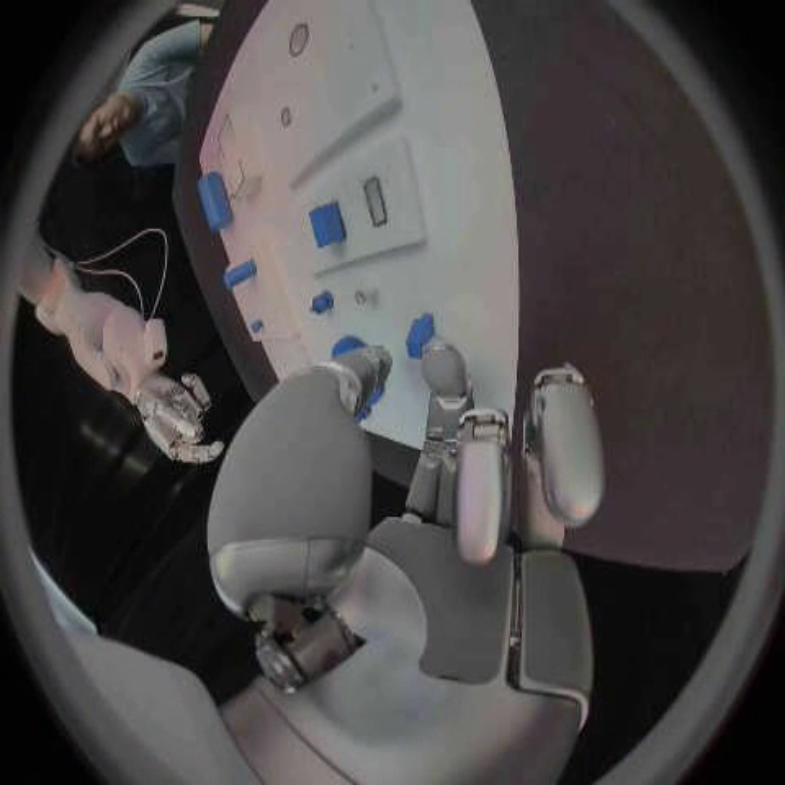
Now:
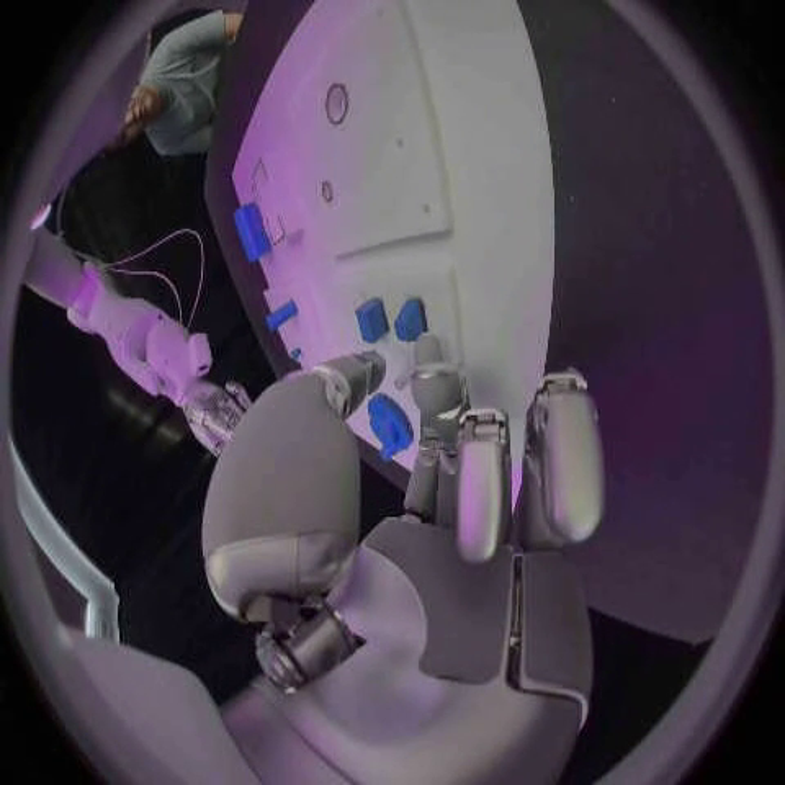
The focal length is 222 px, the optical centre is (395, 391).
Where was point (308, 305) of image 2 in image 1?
[266, 256]
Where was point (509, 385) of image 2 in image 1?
[480, 244]
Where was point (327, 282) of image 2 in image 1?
[285, 216]
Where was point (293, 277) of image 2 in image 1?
[253, 232]
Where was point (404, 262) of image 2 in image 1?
[358, 153]
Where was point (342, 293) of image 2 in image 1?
[299, 220]
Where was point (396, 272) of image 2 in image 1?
[350, 163]
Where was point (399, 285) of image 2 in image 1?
[355, 174]
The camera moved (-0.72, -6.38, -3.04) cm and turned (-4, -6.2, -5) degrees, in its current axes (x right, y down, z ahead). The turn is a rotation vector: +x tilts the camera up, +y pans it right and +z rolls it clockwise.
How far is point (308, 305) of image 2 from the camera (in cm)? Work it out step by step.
Same point in image 1: (266, 256)
Lens distortion: too large to triangulate
Depth ≈ 23.8 cm
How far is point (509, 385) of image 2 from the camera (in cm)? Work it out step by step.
Same point in image 1: (480, 244)
Lens distortion: too large to triangulate
Depth ≈ 12.6 cm
